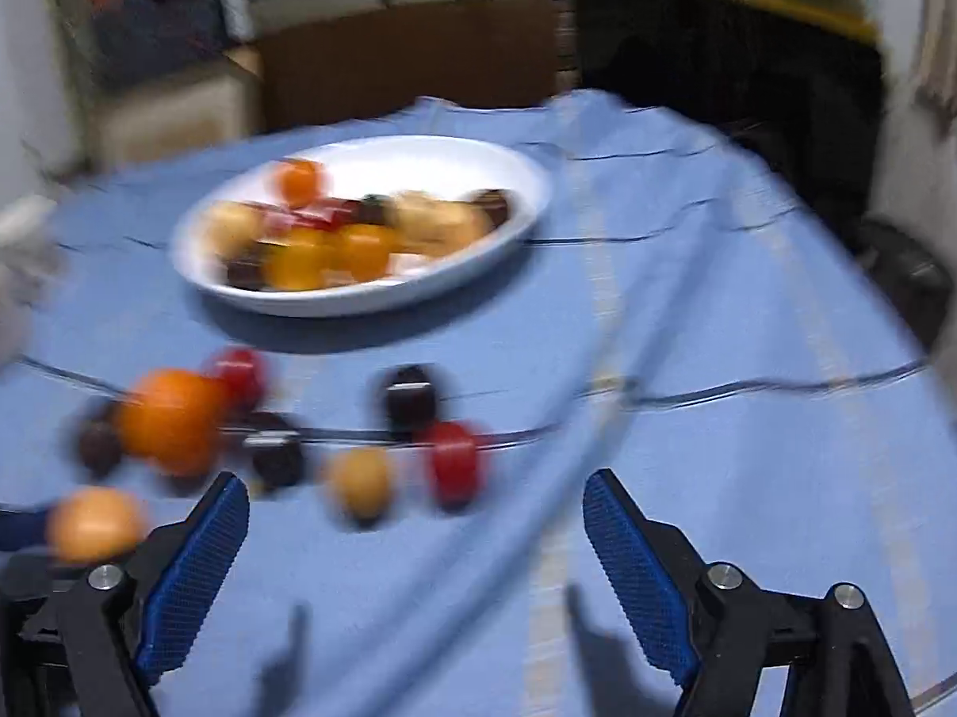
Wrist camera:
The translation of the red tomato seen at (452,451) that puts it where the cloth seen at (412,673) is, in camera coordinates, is 1 cm to the left, 7 cm down and 4 cm back.
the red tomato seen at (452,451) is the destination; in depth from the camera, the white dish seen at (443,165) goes closer
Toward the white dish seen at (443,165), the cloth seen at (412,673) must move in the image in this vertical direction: up.
